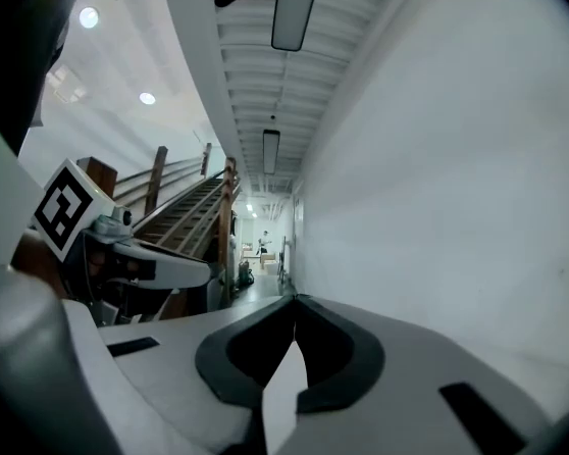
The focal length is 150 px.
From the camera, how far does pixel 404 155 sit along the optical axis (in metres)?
0.577

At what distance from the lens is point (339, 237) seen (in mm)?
1361

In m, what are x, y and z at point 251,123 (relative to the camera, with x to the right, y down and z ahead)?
(-0.520, -1.529, 1.972)

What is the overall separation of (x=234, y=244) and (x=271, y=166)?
1.740 meters

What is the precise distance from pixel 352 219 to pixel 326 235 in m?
0.556

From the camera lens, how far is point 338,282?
52.85 inches

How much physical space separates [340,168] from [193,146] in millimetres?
4542

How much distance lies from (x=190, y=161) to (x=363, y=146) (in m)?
4.435

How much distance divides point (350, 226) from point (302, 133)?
181.7 centimetres

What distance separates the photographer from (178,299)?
1372mm

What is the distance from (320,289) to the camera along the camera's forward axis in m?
1.794

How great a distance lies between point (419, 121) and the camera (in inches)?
17.41

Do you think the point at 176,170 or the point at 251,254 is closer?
the point at 176,170

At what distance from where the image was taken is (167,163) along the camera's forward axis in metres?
2.721

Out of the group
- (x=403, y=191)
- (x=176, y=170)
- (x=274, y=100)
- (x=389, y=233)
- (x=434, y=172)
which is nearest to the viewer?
(x=434, y=172)

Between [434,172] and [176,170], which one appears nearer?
[434,172]

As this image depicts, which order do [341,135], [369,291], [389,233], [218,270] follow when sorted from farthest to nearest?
1. [218,270]
2. [341,135]
3. [369,291]
4. [389,233]

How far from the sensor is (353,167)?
1.082 metres

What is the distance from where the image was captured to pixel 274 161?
2.498m

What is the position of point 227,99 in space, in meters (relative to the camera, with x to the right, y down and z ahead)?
(-0.690, -1.462, 1.388)

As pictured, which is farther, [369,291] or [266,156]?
[266,156]

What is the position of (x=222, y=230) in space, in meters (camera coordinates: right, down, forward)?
(-1.018, 0.049, 2.451)

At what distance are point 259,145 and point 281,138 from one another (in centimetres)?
46.5
